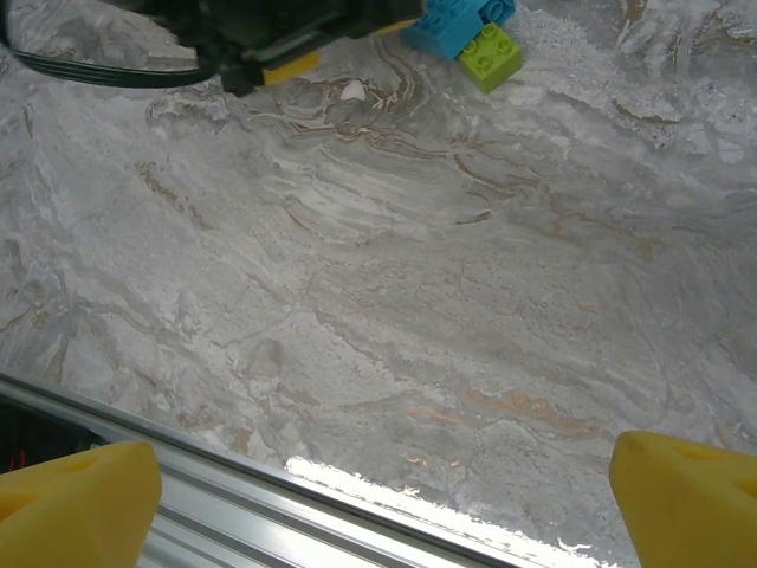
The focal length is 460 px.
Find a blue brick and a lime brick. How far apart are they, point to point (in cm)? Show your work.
Blue brick: at (451, 23), depth ≈ 29.9 cm
Lime brick: at (490, 59), depth ≈ 30.2 cm
Difference in the image plane ≈ 3.4 cm
Depth difference = 30.2 - 29.9 = 0.3 cm
Total distance = sqrt(difference in the image plane^2 + depth difference^2) = sqrt(3.4^2 + 0.3^2) = 3.4 cm
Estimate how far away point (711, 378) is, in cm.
24.4
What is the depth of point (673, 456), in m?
0.077
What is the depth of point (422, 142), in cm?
33.4
